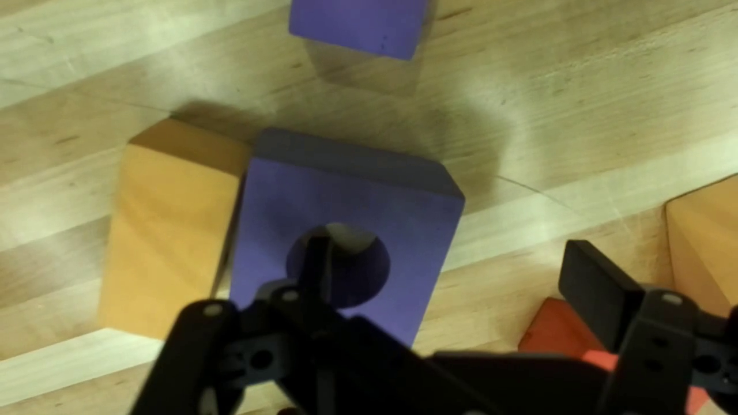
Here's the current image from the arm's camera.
Q1. Checking: how far is the red block near [557, 332] from my camera right now?
A1. about 19.8 cm

Q2. Looking at this photo, what's the depth of the holed purple block near [349, 197]?
A2. about 14.7 cm

Q3. How far into the scene is pixel [462, 252], counting from the camera?
A3. about 20.3 cm

Q4. How far is pixel [583, 171] from me, looking through this camera?
A4. about 18.8 cm

